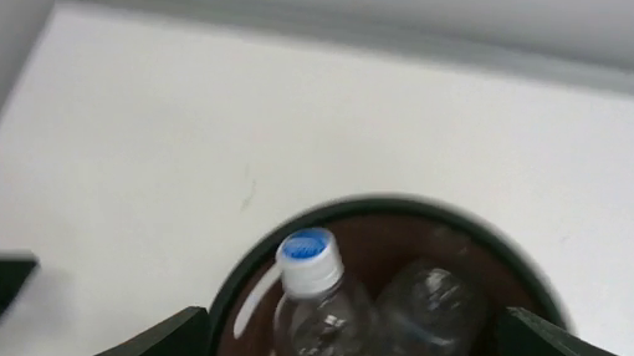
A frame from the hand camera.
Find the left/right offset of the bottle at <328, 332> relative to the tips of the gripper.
left by 0.6 inches
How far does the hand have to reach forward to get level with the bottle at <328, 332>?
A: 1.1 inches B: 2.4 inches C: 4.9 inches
B
